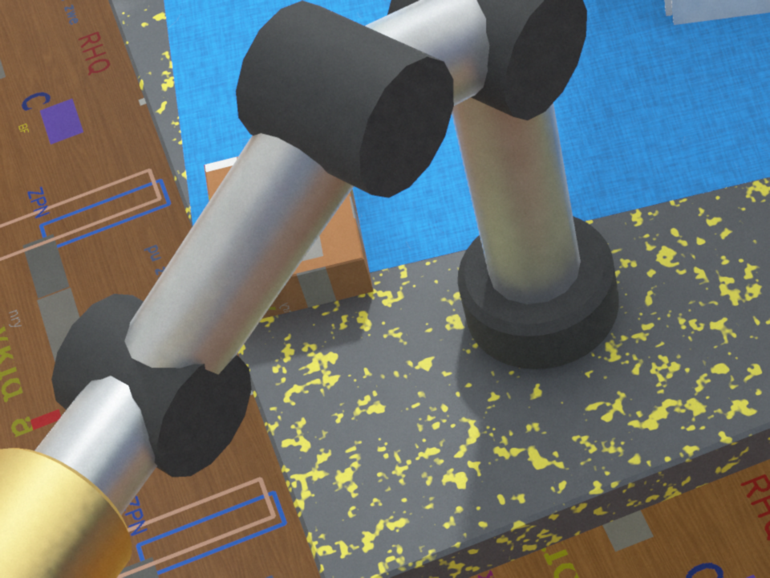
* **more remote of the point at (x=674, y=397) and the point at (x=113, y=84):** point at (x=113, y=84)
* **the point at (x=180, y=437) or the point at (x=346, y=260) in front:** point at (x=180, y=437)
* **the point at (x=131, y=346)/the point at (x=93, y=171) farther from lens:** point at (x=93, y=171)
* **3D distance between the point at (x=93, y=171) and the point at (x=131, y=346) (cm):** 113.5
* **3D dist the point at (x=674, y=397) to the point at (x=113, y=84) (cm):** 116.5
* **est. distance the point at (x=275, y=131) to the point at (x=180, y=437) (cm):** 14.3
